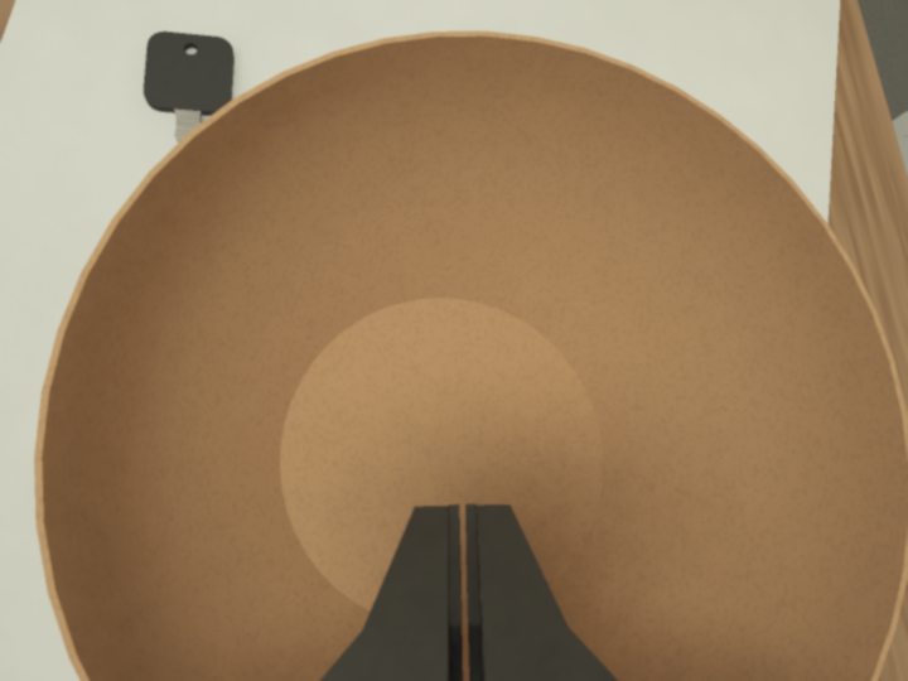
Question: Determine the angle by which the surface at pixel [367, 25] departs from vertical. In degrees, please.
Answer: 90

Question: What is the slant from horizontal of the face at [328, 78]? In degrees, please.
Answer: 86

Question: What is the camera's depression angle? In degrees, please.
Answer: 74

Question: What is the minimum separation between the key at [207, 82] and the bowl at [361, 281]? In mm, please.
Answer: 48

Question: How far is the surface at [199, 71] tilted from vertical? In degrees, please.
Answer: 90

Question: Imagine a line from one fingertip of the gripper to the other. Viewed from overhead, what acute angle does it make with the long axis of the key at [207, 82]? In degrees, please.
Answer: 89

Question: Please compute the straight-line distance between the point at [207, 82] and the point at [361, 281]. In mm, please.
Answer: 81

